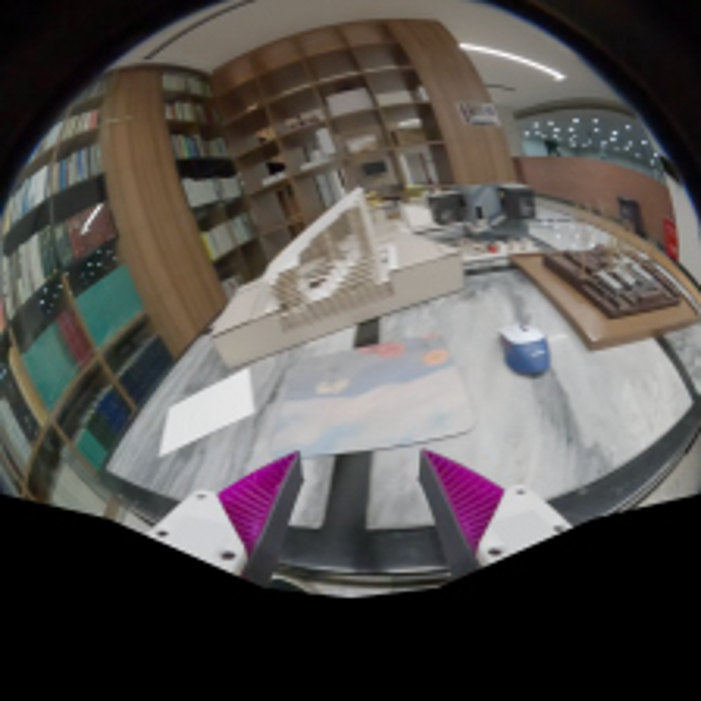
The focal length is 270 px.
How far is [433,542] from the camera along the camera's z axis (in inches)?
7.18

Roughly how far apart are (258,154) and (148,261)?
87.75 inches

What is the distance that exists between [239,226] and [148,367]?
1.767m

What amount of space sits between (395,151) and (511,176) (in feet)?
4.212

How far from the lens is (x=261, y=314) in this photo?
20.18 inches

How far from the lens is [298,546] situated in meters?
0.208

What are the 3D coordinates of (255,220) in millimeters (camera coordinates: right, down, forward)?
(-1088, -1464, 2728)

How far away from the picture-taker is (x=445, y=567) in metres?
0.157

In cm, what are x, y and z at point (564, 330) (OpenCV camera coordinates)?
(35.7, -3.3, 35.1)

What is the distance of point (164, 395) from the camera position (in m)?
0.533

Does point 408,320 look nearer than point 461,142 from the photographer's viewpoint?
Yes

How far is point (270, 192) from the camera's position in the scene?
304.3 centimetres

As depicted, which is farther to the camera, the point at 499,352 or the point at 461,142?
the point at 461,142

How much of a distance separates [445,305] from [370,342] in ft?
0.587

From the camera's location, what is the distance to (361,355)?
0.457m

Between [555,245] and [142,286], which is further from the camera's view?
[142,286]

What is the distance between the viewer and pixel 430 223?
1.213m

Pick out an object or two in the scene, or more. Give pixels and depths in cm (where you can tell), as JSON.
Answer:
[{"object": "flat wooden tray", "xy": [605, 327]}, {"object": "pale wooden model", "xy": [339, 267], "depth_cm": 54.8}, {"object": "shiny flat mat", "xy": [383, 389], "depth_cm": 37.2}, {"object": "small blue cup", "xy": [524, 352], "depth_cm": 30.4}, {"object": "wide grey table", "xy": [586, 411]}]
